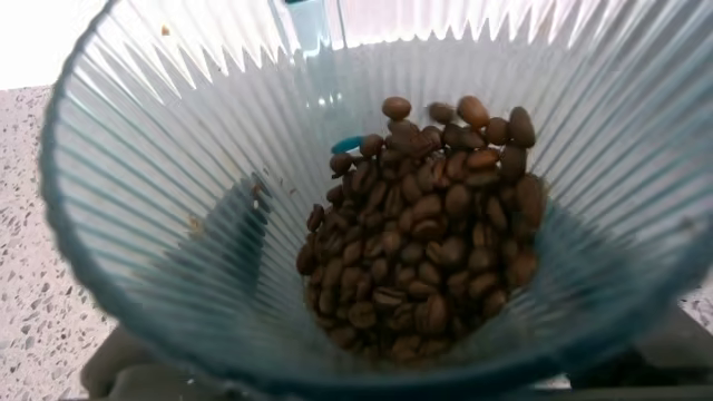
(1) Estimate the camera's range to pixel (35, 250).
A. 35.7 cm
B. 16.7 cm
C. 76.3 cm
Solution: B
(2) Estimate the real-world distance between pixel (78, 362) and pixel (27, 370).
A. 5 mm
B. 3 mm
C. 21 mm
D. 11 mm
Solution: C
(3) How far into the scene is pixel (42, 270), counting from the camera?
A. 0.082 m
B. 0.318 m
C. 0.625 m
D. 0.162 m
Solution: D
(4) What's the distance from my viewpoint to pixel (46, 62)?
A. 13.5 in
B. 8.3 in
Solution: B
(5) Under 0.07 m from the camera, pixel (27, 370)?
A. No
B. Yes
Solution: A
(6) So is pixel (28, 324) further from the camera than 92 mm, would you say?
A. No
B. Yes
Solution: B
